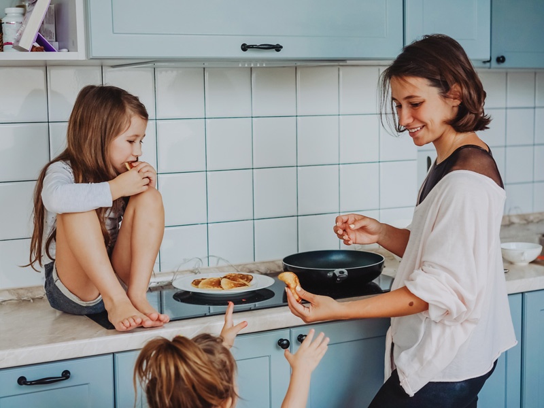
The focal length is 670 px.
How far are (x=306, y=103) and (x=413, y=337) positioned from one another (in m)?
1.04

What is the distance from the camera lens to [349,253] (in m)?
2.23

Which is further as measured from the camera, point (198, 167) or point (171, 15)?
point (198, 167)

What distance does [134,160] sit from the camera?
188 cm

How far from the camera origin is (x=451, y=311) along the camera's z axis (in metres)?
1.51

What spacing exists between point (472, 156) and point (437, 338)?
44cm

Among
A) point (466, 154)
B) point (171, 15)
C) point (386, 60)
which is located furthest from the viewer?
point (386, 60)

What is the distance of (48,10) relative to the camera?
189 centimetres

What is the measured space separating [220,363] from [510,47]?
172 centimetres

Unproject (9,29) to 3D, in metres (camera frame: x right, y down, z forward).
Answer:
(-0.71, -0.47, 1.83)

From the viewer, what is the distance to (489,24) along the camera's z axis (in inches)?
90.2

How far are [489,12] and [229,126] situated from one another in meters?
0.97

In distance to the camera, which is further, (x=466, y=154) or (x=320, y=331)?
(x=320, y=331)

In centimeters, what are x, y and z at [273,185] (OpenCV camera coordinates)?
(1, -7, 239)

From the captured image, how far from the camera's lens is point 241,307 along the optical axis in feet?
6.11

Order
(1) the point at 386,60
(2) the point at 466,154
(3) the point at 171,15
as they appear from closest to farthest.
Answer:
(2) the point at 466,154, (3) the point at 171,15, (1) the point at 386,60

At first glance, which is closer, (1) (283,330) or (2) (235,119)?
(1) (283,330)

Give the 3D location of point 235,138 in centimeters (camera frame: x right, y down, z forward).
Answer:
(-13, -23, 231)

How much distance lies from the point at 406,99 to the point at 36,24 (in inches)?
38.9

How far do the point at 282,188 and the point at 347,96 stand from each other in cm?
42

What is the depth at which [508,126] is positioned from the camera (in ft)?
9.60

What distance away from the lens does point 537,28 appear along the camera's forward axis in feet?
8.09

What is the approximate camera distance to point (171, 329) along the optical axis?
1696 mm
